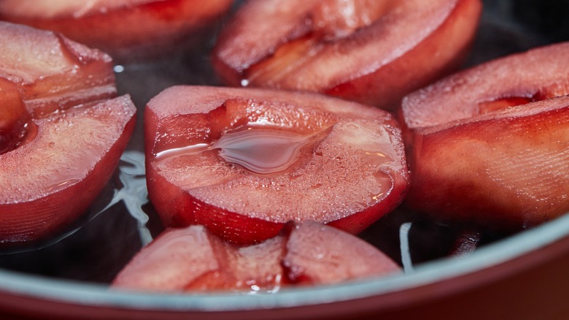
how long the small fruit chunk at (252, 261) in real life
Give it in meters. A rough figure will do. 0.07 m
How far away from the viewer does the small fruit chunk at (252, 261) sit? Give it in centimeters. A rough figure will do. 24 cm
